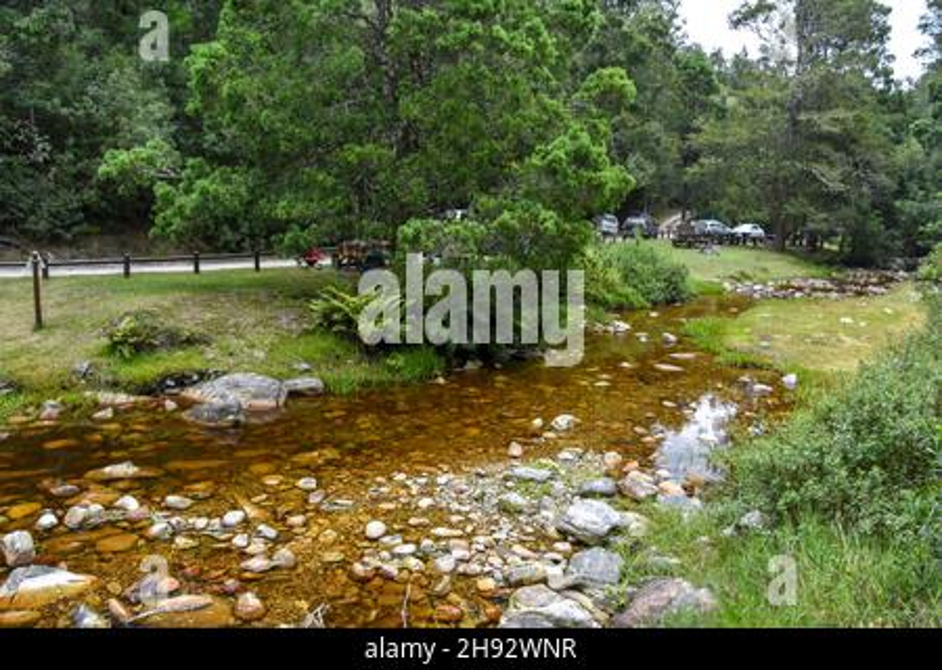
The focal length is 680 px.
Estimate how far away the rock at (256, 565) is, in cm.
563.3
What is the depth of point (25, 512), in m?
6.64
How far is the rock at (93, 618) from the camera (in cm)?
483.6
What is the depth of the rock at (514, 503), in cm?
687.9
